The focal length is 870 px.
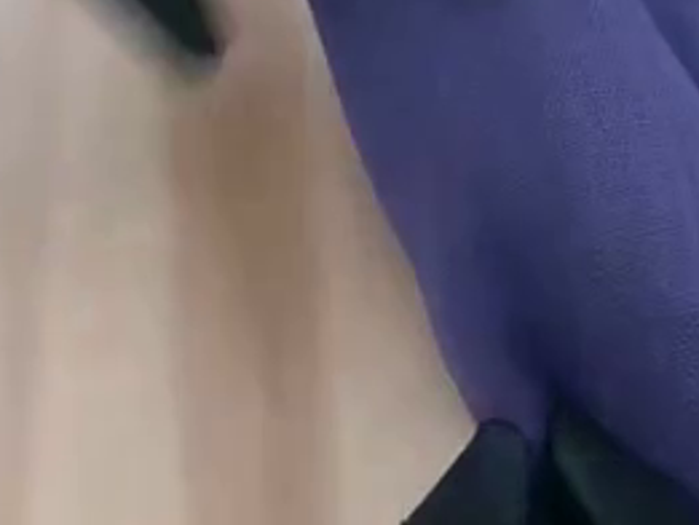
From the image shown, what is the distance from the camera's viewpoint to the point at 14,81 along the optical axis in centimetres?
15.1

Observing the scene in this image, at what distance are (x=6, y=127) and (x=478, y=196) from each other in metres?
0.081

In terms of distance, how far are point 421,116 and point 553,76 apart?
0.060 ft

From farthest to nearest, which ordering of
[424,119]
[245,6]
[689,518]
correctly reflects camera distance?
1. [245,6]
2. [424,119]
3. [689,518]

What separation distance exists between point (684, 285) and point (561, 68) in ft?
0.109

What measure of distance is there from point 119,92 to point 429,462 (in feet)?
0.255

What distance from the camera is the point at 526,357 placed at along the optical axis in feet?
0.341

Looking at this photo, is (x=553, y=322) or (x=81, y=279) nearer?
(x=553, y=322)

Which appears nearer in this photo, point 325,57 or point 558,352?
point 558,352

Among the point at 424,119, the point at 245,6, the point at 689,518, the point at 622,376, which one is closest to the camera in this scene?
the point at 689,518

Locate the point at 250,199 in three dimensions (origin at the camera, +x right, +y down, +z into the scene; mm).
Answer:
(-14, -9, 133)

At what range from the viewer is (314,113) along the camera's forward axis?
0.137 meters

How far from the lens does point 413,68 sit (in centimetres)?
12.0

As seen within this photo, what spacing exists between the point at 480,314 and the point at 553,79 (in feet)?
0.105

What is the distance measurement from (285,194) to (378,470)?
0.044m

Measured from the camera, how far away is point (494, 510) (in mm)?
77

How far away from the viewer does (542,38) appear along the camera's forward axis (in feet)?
0.374

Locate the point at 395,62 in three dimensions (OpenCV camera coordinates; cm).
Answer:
(0.7, -2.7, 12.1)

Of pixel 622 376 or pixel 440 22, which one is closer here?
pixel 622 376

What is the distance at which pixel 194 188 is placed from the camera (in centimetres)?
13.6

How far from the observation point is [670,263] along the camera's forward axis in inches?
3.87

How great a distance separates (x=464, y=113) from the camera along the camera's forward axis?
0.377 ft

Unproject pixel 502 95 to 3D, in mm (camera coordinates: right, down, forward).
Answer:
(20, -22, 113)
